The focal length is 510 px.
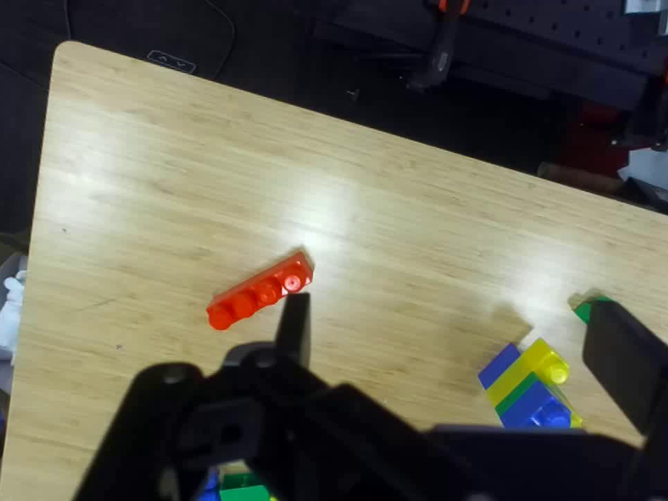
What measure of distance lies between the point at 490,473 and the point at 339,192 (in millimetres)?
547

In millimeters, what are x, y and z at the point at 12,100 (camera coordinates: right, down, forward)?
(-935, -437, 1540)

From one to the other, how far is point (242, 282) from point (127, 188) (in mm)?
176

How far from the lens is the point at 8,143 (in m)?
1.57

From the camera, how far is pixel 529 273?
24.94 inches

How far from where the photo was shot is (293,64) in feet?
4.70

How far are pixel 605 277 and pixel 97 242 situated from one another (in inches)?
25.05

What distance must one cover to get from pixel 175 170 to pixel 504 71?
39.4 cm

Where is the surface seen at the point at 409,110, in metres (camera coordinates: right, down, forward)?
(0.217, -0.401, 1.457)

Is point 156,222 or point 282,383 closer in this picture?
point 282,383

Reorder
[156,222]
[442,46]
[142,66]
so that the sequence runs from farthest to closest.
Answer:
[156,222] → [142,66] → [442,46]

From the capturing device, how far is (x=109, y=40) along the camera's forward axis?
1457 millimetres

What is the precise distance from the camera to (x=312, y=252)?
0.64m

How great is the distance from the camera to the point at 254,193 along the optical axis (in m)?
0.62

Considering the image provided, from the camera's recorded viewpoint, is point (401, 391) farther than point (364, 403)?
Yes

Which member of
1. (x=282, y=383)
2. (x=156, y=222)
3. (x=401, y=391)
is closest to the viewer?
(x=282, y=383)

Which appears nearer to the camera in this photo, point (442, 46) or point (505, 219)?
point (442, 46)

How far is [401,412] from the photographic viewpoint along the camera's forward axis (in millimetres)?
690

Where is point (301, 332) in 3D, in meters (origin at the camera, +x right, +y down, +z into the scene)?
(-0.008, 0.021, 0.131)

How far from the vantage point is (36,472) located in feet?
2.40

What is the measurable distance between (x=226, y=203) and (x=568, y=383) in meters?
0.51

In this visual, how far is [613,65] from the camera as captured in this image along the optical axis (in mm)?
544

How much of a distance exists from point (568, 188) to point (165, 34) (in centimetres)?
123.3
